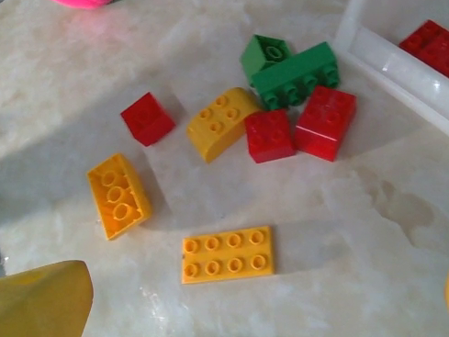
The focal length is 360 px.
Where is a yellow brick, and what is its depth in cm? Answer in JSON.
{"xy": [217, 127], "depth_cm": 27.9}
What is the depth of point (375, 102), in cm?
27.5
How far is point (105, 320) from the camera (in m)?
0.258
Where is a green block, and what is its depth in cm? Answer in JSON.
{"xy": [284, 85], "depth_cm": 26.7}
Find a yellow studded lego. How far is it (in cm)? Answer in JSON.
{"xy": [240, 253], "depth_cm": 24.3}
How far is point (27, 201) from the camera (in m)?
0.321
